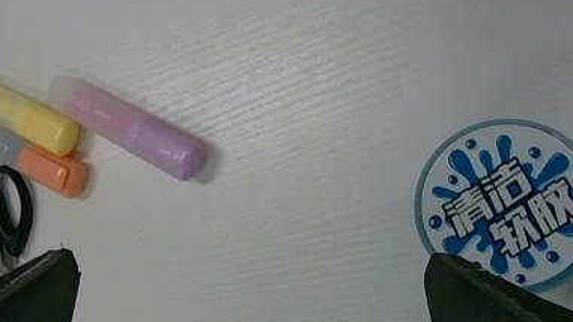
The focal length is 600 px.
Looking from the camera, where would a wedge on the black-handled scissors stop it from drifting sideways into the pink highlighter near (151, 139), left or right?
Right
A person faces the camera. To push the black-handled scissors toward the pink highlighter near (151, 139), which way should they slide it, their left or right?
Left
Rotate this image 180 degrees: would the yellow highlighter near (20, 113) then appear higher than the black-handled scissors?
No
